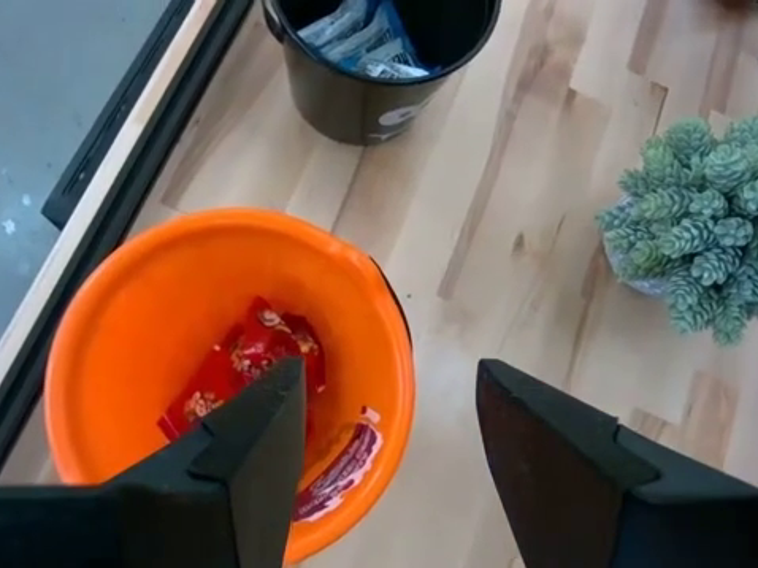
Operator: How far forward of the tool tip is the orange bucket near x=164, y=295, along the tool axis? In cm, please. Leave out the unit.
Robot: 16.1
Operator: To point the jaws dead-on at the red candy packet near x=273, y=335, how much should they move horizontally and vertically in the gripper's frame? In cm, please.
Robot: left: 5.7, then down: 8.3
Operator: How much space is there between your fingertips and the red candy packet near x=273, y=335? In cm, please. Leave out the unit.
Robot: 22.4
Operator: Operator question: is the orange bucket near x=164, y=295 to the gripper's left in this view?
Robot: Yes
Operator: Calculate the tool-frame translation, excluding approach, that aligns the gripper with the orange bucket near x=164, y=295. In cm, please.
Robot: left: 10.9, then down: 4.2
